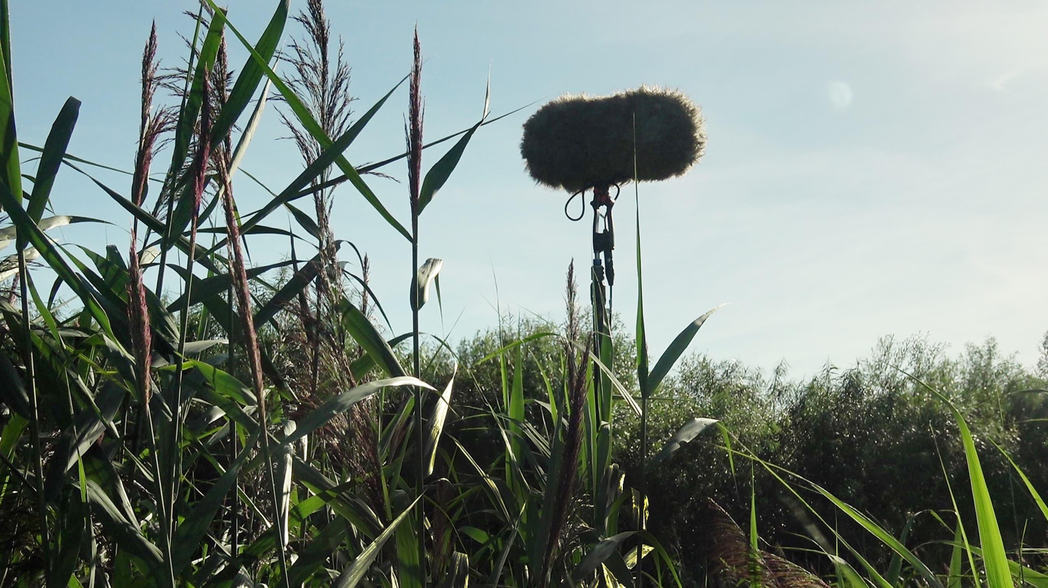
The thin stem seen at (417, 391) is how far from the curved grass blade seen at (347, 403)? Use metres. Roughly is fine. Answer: 0.3 m.
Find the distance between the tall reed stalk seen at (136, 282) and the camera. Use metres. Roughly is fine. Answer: 1.9 m.
